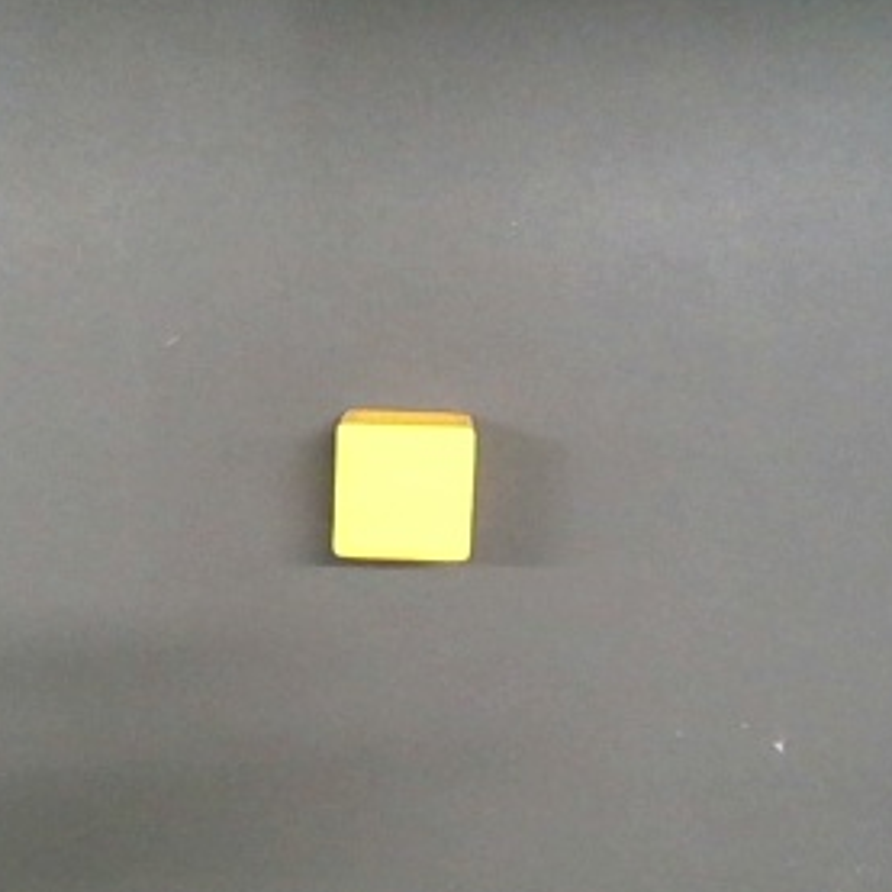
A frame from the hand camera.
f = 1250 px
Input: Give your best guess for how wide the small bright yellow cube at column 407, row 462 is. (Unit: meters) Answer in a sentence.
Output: The small bright yellow cube at column 407, row 462 is approximately 0.050 metres in width.
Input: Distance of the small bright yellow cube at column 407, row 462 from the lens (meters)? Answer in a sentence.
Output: Judging by eye, the small bright yellow cube at column 407, row 462 is 0.457 metres from the camera.
